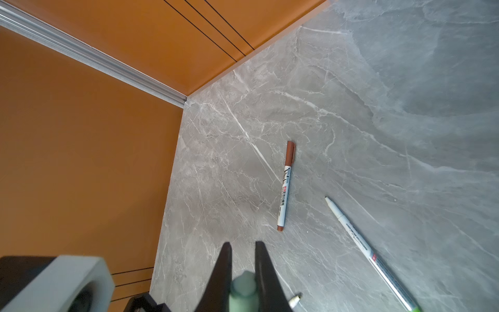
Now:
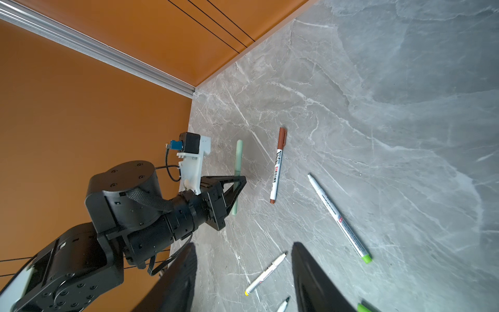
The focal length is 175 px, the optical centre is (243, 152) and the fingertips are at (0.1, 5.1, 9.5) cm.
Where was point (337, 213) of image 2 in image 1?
[369, 248]
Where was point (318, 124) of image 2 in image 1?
[334, 138]
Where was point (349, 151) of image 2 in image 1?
[377, 170]
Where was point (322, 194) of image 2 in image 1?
[347, 222]
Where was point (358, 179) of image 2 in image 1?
[392, 205]
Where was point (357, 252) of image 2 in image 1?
[401, 302]
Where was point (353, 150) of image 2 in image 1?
[383, 170]
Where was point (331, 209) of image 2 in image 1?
[360, 243]
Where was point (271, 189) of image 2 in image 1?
[279, 213]
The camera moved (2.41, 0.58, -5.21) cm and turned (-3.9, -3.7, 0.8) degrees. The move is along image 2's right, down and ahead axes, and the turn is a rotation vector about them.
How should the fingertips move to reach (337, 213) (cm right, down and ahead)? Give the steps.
In image 1: (369, 248)
Lens distortion: small
Corrected for the turn = (369, 248) rotated by (3.9, 3.7, -0.8) degrees = (383, 235)
Shift in x = 383 - 337 = 46 px
Pixels from centre = 383 - 243 = 140 px
Depth = (focal length * move right - pixels from centre * move ahead) / shift = (175 * 2.41 - 140 * (-5.21)) / 46 = (421.75 - (-729.4)) / 46 = 1151.15 / 46 = 25.0 cm
Right of the camera: about 13.5 cm
Down from the camera: about 8.1 cm
Offset = (right, down, depth) - fingertips = (13.5, 8.1, 25.0) - (0.1, 5.1, 9.5) = (13.4, 3.0, 15.5) cm
Is that point where the fingertips would close? no
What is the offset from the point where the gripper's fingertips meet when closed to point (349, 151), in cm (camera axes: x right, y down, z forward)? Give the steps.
In image 1: (377, 170)
Lens distortion: small
Corrected for the turn = (377, 170) rotated by (3.9, 3.7, -0.8) degrees = (395, 157)
Shift in x = 395 - 349 = 46 px
Pixels from centre = 395 - 243 = 152 px
Depth = (focal length * move right - pixels from centre * move ahead) / shift = (175 * 2.41 - 152 * (-5.21)) / 46 = (421.75 - (-791.92)) / 46 = 1213.67 / 46 = 26.4 cm
Right of the camera = (x - centre x) * depth / focal length = (349 - 243) * 26.4 / 175 = 16.0 cm
Down from the camera = (y - centre y) * depth / focal length = (151 - 152) * 26.4 / 175 = -0.2 cm
Offset = (right, down, depth) - fingertips = (16.0, -0.2, 26.4) - (0.1, 5.1, 9.5) = (15.9, -5.3, 16.9) cm
Is that point where the fingertips would close? no
